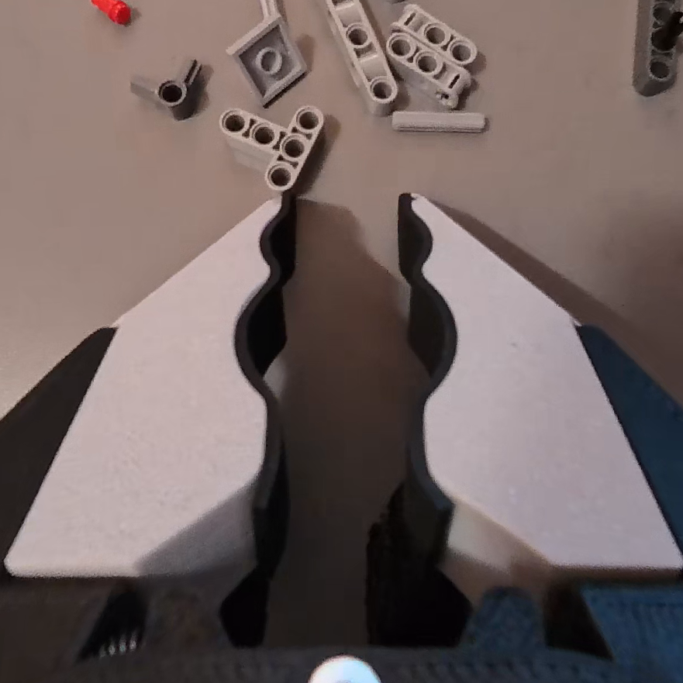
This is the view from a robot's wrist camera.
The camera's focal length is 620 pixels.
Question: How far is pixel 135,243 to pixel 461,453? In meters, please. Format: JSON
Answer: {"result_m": 0.105}

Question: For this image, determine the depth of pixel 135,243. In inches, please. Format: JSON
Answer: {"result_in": 5.9}

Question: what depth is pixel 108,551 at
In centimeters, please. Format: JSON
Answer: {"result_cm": 6.7}

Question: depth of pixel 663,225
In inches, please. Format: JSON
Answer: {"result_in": 6.0}

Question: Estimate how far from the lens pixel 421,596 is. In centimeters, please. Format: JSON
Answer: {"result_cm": 14.2}

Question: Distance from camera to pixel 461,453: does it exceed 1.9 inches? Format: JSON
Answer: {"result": true}

